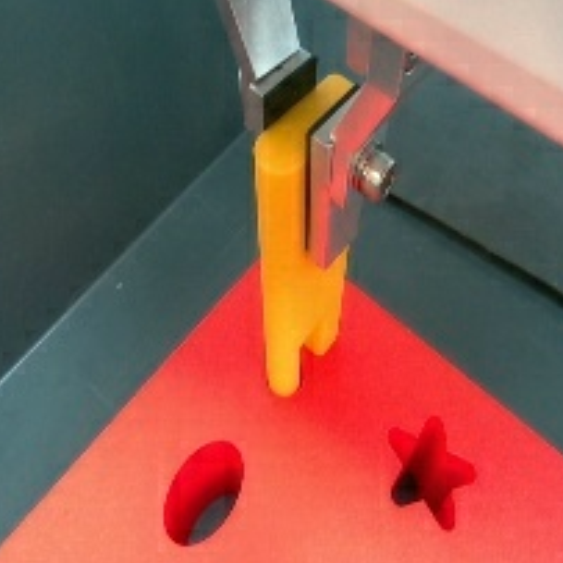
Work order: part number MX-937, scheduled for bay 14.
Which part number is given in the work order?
MX-937
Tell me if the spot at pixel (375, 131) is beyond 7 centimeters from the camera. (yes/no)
Yes
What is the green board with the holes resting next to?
The board is red, not green; it's next to dark grey walls.
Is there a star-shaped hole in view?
Yes, there is a star-shaped hole in view.
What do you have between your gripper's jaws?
I'm holding an upright yellow-orange piece.
